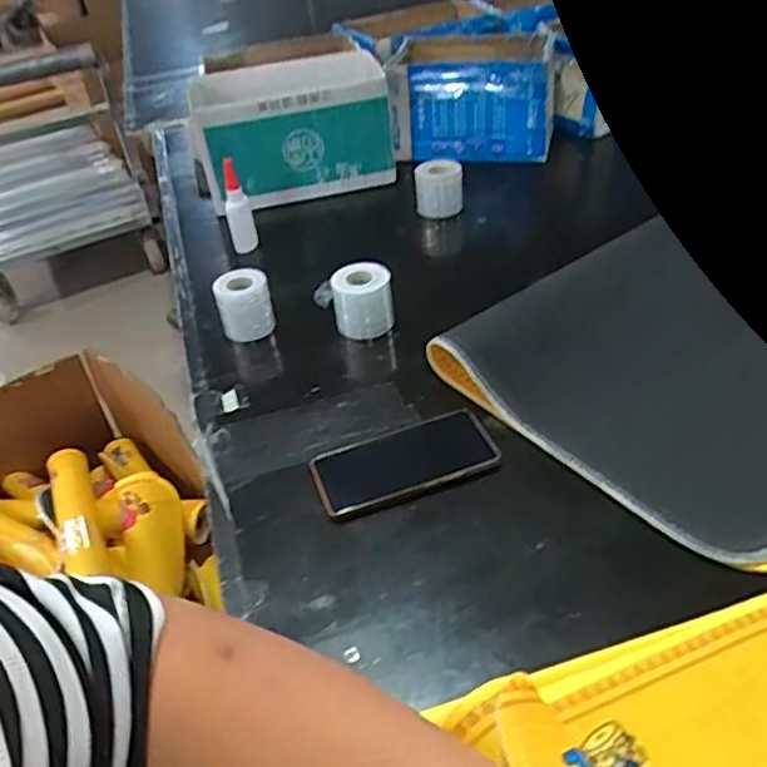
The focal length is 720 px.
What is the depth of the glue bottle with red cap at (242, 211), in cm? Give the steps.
Endpoints: (226, 157), (248, 253)
Real size ≈ 13.1 cm
Apparent size = √((248 − 226)² + (253 − 157)²) = 98 px
Depth = focal length × real size / apparent size = 720 × 13.1 / 98 = 96.2 cm
